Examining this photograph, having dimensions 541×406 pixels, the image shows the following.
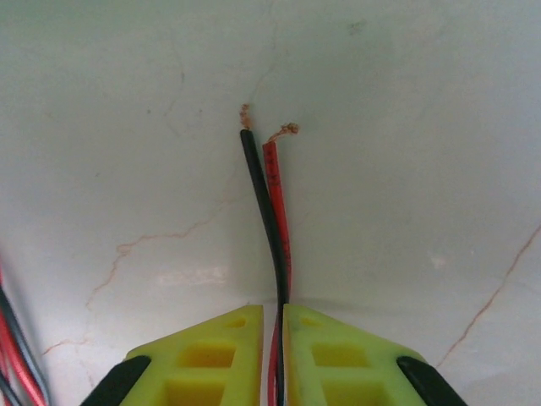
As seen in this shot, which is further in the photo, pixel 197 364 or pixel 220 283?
pixel 220 283

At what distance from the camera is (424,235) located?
0.086 meters

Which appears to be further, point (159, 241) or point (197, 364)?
point (159, 241)

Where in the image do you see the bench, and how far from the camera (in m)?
(127,126), 0.088 m

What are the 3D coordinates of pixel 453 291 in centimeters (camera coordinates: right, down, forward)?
(5.1, 2.4, 9.1)

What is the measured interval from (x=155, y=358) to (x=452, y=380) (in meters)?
0.090

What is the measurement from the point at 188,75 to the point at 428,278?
0.083m

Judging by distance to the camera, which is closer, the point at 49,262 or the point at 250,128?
the point at 250,128

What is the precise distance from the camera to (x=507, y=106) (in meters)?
0.073

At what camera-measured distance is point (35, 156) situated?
95 mm

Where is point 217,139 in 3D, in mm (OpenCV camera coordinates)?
(-13, -16, 86)

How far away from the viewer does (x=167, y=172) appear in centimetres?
9.1

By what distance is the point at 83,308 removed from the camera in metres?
0.113

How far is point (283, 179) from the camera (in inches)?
3.42

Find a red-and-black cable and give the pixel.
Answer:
[276, 194]

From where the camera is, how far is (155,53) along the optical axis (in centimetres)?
8.0

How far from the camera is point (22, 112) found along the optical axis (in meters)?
0.091

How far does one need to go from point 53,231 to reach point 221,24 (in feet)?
0.265

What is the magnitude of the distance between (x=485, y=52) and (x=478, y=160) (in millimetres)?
24
